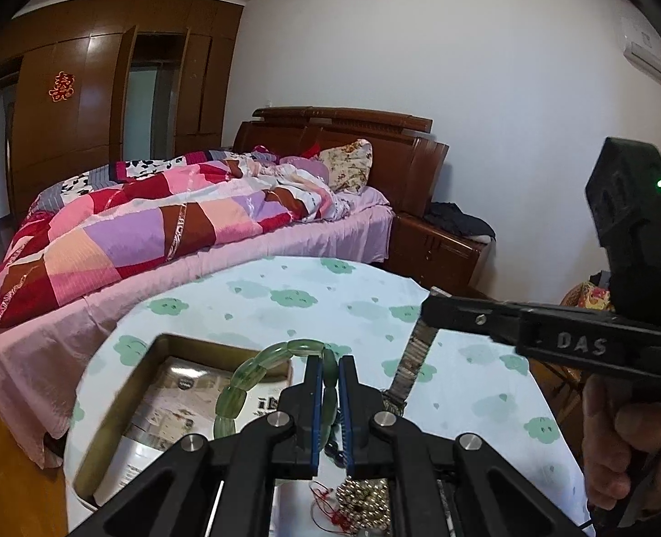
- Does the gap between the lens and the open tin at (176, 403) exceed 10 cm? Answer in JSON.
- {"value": true}
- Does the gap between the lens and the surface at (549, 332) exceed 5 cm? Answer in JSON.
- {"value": true}
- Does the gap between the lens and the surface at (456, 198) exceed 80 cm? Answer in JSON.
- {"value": true}
